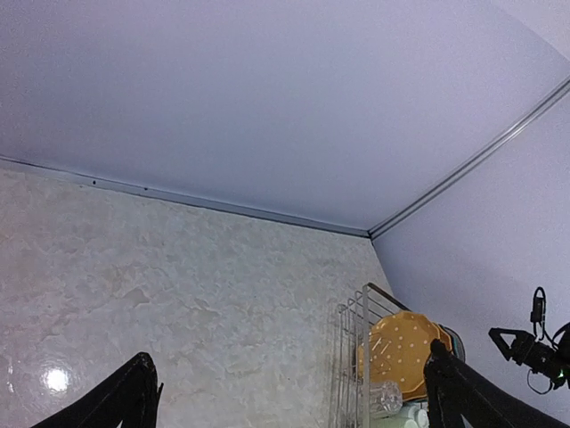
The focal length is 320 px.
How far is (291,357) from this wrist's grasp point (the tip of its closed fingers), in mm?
502

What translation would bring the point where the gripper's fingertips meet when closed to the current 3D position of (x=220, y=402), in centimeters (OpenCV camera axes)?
(-10.0, 23.1, 31.4)

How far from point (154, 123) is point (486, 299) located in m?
0.94

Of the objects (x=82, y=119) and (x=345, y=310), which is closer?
(x=82, y=119)

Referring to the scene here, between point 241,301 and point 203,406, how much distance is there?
207 mm

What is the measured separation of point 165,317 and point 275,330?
21.4 cm

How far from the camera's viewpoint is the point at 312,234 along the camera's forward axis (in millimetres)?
819

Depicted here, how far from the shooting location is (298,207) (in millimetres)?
812

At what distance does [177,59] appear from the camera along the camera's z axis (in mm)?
374

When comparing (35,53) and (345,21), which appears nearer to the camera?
(35,53)

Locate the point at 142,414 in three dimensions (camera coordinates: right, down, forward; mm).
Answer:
(-46, 65, 81)

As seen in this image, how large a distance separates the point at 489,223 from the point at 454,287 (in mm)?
223

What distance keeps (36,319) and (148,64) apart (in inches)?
14.50

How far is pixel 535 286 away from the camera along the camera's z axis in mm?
671

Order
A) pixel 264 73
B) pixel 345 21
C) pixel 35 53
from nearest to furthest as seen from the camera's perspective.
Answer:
pixel 35 53
pixel 345 21
pixel 264 73

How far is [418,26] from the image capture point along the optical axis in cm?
41.8

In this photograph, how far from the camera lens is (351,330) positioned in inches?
27.67

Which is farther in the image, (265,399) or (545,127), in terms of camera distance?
(545,127)

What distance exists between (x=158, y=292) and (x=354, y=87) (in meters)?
0.47

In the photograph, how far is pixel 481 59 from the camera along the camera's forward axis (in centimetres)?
50.6

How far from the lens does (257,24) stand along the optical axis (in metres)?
0.36

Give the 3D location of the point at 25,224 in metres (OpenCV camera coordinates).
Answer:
(-0.380, 0.014, 0.349)

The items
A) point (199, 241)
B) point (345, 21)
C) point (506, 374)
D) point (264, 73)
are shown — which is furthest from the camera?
point (506, 374)

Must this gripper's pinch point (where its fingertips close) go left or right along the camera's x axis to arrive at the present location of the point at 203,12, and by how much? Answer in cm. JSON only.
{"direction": "left", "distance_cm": 10.4}

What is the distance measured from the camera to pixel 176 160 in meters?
0.54

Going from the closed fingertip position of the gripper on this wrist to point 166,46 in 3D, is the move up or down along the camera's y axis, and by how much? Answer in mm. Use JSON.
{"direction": "up", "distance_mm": 270}

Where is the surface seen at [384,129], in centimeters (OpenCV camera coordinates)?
(20.9, -18.1, 63.3)
